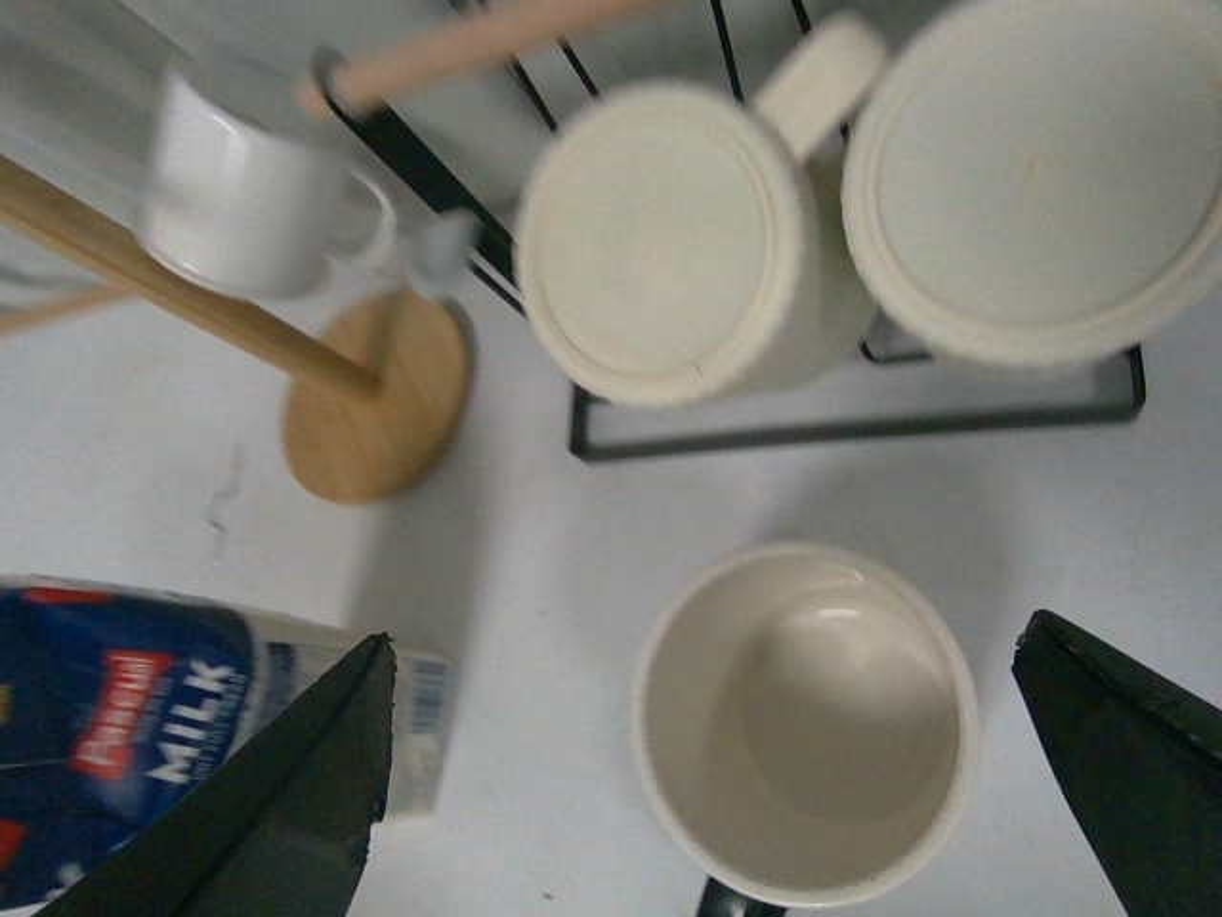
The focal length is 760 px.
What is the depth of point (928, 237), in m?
0.160
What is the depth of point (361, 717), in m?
0.088
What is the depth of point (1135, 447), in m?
0.268
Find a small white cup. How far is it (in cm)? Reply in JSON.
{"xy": [249, 180], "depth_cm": 27.9}
